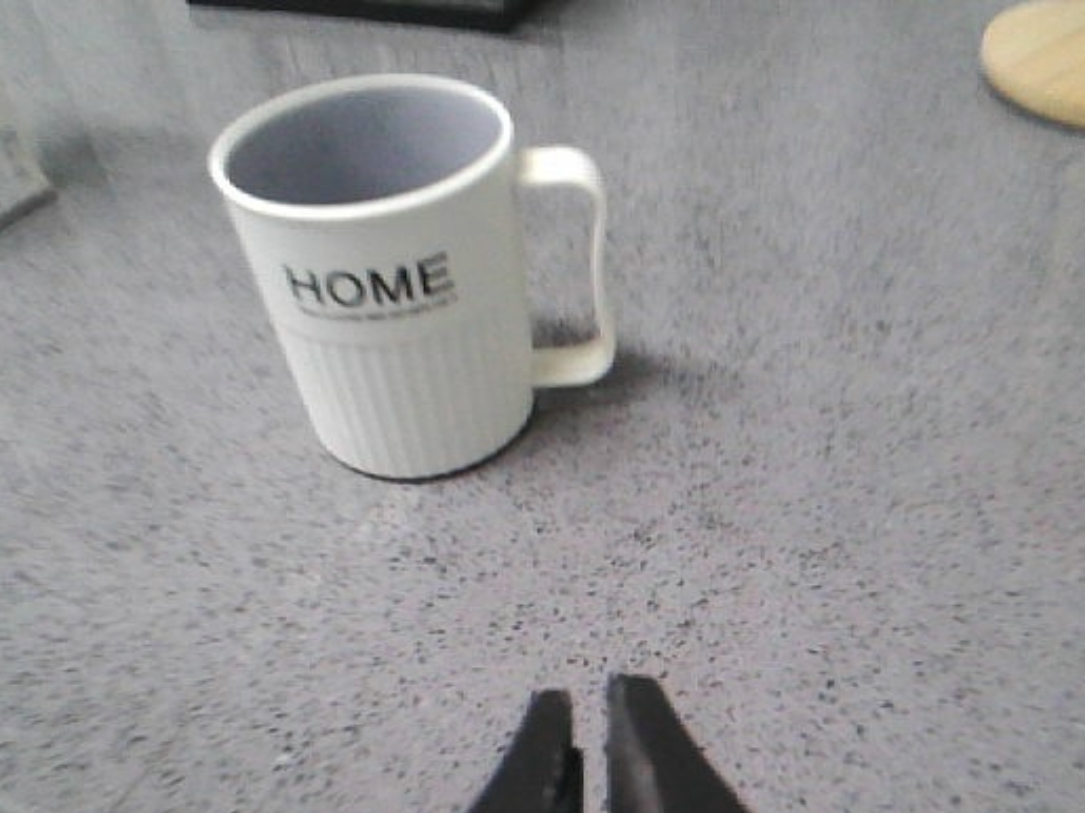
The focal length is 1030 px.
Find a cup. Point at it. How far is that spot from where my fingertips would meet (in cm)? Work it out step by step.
Where the fingertips would meet: at (604, 764), depth ≈ 11.7 cm
Cup: at (386, 327), depth ≈ 27.6 cm
Forward = object depth - fingertip depth = 27.6 - 11.7 = 15.9 cm
Right of the fingertips ≈ -5.7 cm
Down from the fingertips ≈ -7.4 cm
Straight-line distance = √(forward² + right² + down²) = √(15.9² + (-5.7)² + (-7.4)²) = 18.4 cm
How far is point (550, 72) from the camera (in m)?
0.550
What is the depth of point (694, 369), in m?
0.356
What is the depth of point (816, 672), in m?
0.261
